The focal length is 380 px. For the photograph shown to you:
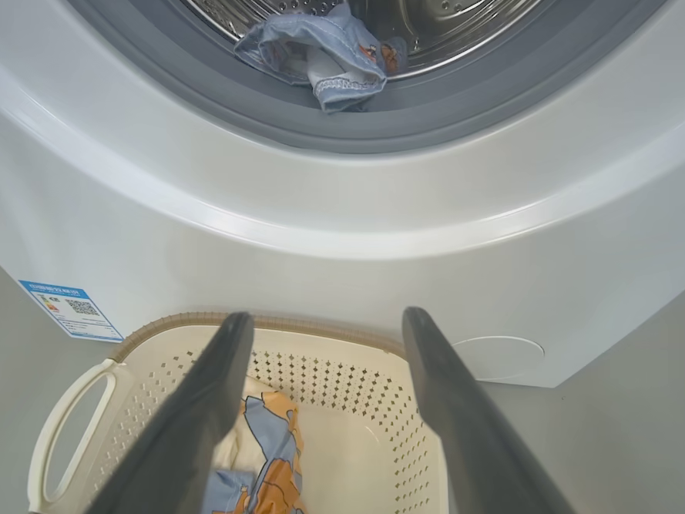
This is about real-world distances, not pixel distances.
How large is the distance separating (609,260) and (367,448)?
0.29m

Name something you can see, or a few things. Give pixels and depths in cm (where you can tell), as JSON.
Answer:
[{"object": "garment", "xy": [324, 58]}, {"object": "washing machine", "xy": [340, 215], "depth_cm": 27.1}]

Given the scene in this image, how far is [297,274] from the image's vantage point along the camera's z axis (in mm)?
302

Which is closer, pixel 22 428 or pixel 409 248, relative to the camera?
pixel 409 248

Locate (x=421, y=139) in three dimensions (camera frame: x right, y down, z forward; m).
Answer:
(0.045, -0.067, 0.218)

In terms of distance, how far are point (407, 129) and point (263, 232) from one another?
128 mm

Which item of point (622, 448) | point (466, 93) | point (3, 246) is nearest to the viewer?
point (466, 93)

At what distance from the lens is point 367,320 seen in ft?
1.15

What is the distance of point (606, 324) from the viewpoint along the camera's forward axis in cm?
32.5

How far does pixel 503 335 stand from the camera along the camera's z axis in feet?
1.16

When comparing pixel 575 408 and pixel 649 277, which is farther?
pixel 575 408

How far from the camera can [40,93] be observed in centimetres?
20.9

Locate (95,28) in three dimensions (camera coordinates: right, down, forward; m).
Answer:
(-0.126, -0.117, 0.184)

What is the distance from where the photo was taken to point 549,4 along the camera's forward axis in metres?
0.20

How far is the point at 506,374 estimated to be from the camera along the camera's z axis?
1.381ft

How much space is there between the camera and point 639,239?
24.2cm

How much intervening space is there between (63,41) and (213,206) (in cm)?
12.4

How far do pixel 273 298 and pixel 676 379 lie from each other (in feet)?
1.71
